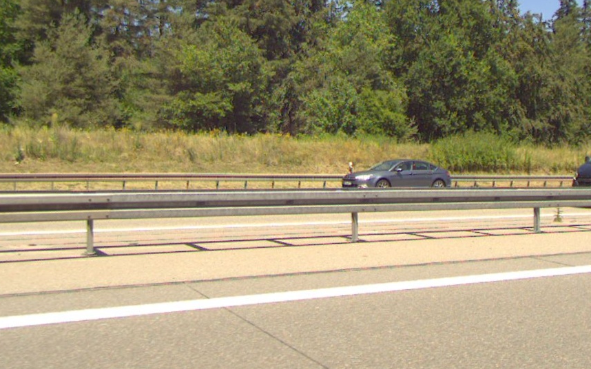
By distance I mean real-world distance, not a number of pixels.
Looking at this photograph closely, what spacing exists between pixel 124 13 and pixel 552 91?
3672cm

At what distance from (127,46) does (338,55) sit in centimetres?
1749

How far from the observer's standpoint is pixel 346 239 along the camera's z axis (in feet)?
32.6

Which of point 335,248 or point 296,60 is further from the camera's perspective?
point 296,60

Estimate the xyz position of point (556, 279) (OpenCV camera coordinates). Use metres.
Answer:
(2.78, 0.97, 7.38)

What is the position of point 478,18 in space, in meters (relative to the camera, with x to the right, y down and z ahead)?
(15.89, -13.89, 58.52)

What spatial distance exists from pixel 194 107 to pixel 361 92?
11.9 meters

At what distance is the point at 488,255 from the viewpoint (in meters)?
8.86

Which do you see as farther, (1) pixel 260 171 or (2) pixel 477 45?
(2) pixel 477 45

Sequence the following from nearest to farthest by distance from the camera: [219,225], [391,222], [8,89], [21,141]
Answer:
[219,225] < [391,222] < [21,141] < [8,89]

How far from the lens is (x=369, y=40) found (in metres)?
53.2

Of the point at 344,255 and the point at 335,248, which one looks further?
the point at 335,248

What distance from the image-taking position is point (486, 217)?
1369 centimetres

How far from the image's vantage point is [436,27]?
56095mm

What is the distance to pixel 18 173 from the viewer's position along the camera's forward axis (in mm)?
24551

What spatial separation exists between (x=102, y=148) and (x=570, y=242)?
23123mm

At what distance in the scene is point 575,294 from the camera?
6.80 metres

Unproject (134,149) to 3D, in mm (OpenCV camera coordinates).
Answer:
(-7192, -1513, 30154)

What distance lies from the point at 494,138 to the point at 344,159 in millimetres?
11682

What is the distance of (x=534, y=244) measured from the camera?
33.0 ft

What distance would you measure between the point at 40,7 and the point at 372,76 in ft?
81.9

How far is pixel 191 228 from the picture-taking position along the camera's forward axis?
10.7 m

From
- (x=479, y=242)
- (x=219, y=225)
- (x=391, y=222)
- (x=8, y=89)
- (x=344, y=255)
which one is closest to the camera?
(x=344, y=255)
